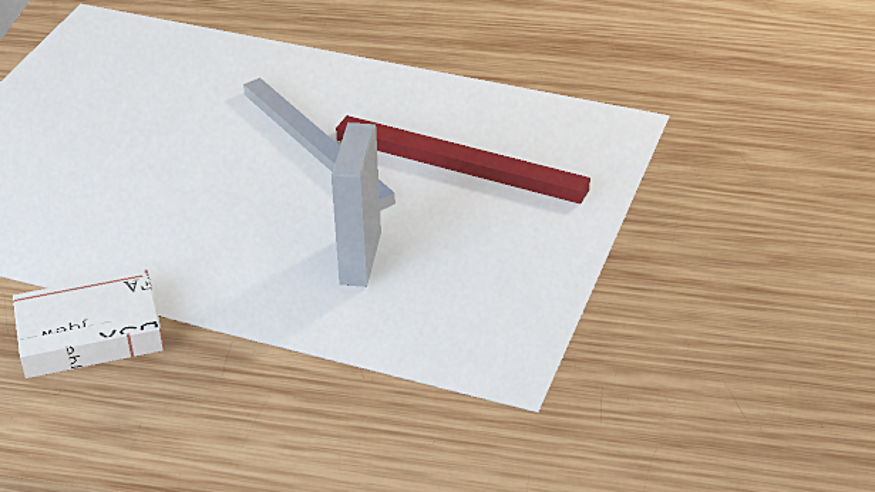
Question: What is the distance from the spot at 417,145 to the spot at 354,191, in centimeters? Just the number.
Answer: 12

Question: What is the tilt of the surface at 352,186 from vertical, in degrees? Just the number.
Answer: 0

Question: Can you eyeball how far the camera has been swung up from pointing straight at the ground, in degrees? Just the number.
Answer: 50

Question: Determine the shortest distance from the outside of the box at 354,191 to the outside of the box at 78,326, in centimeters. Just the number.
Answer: 9

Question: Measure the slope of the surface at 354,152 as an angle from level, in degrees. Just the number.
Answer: 0

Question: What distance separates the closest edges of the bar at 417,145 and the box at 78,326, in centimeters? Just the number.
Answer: 15

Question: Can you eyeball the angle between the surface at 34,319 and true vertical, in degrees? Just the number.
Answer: 90

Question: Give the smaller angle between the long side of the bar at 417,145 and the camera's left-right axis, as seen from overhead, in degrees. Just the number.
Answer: 25

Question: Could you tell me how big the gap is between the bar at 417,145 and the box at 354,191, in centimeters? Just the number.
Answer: 6

